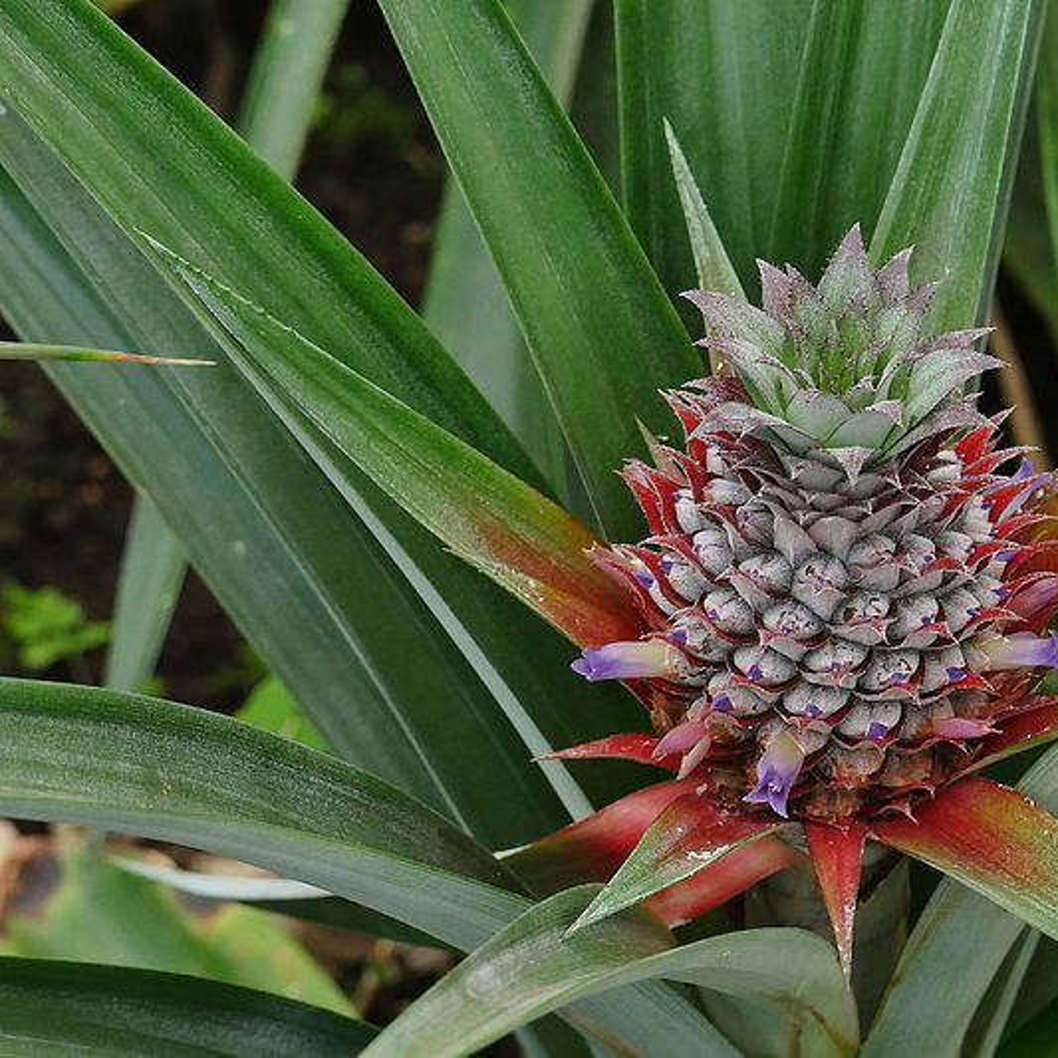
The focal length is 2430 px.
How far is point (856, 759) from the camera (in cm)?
54.2
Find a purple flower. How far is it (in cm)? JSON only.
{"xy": [624, 661], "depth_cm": 53.5}
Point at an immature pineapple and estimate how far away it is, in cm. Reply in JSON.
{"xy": [832, 554], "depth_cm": 53.4}
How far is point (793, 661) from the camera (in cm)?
53.8
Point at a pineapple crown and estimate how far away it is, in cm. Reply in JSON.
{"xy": [840, 360], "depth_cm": 52.8}
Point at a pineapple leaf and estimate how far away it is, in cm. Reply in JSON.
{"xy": [427, 473], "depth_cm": 53.2}
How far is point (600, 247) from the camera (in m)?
0.59
